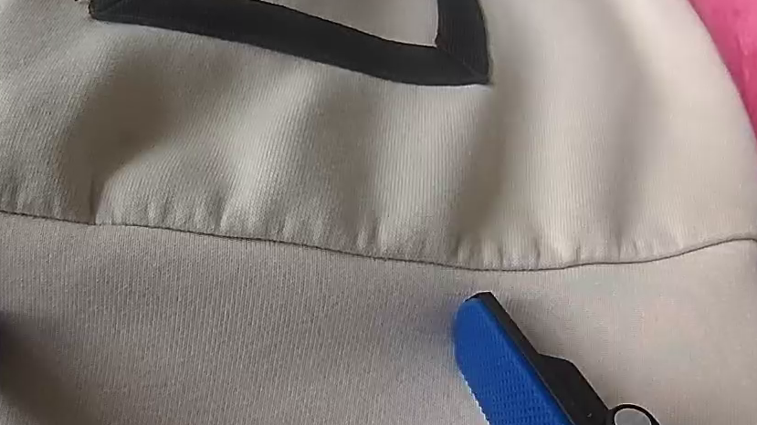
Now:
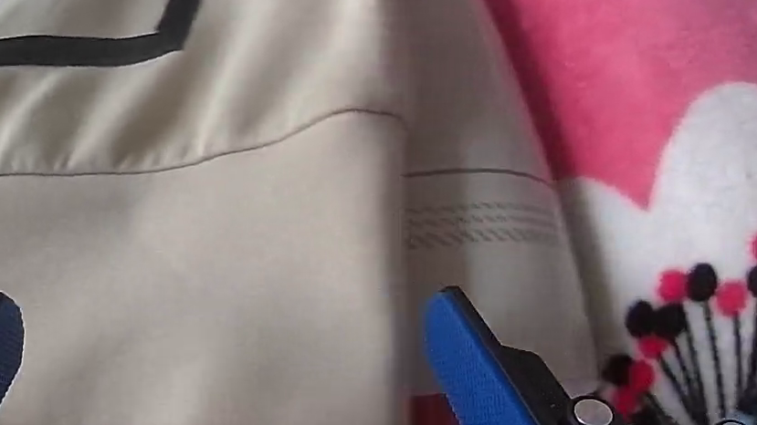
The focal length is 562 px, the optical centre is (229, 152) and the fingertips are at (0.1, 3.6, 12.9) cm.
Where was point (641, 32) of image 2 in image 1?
out of view
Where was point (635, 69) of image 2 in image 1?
out of view
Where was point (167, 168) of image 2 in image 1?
[519, 269]
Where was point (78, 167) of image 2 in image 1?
[394, 246]
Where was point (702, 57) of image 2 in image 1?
out of view
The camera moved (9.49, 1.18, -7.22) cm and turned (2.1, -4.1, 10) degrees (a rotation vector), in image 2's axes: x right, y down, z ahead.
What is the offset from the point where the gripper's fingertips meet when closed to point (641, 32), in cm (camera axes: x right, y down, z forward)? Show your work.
Match in image 1: out of view, so can't triangulate
Depth ~ 16.1 cm
Right of the camera ~ 15.0 cm
Down from the camera ~ -4.4 cm
From the fingertips = (right, down, depth) - fingertips = (15.0, -4.4, 16.1) - (0.1, 3.6, 12.9) = (14.9, -8.0, 3.2) cm
Between the fingers? no
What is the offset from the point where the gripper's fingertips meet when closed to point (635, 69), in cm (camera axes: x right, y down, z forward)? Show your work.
Match in image 1: out of view, so can't triangulate
Depth ~ 15.7 cm
Right of the camera ~ 14.2 cm
Down from the camera ~ -2.9 cm
From the fingertips = (right, down, depth) - fingertips = (14.2, -2.9, 15.7) - (0.1, 3.6, 12.9) = (14.1, -6.5, 2.8) cm
Between the fingers? no
